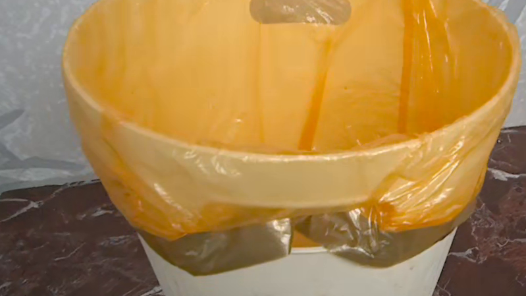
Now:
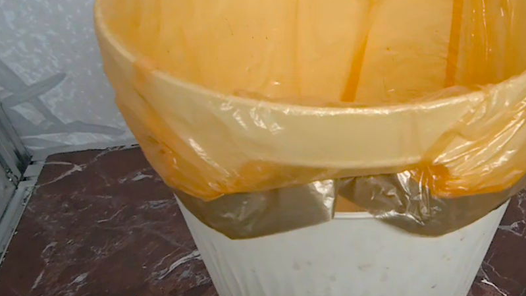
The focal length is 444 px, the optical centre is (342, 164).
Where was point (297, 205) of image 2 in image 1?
[256, 242]
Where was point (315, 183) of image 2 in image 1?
[273, 222]
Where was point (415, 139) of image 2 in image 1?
[361, 181]
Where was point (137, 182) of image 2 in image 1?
[97, 218]
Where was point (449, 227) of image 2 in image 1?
[398, 258]
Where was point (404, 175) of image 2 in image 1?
[355, 212]
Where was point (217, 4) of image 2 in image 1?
[181, 48]
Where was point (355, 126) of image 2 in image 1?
[307, 171]
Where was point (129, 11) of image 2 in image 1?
[95, 58]
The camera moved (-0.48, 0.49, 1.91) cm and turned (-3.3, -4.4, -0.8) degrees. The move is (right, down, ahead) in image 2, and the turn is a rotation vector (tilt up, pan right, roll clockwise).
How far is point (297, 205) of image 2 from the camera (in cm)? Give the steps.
In image 1: (256, 242)
Lens distortion: small
Without the rotation = (256, 242) rotated by (3.3, 4.4, 0.8) degrees = (291, 214)
Parallax in y = 214 - 205 = 9 px, too small to triangulate
Estimated depth ≈ 18.8 cm
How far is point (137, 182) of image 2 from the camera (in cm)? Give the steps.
In image 1: (97, 218)
Lens distortion: small
Without the rotation = (97, 218) rotated by (3.3, 4.4, 0.8) degrees = (140, 188)
Parallax in y = 188 - 182 = 6 px, too small to triangulate
Estimated depth ≈ 55.4 cm
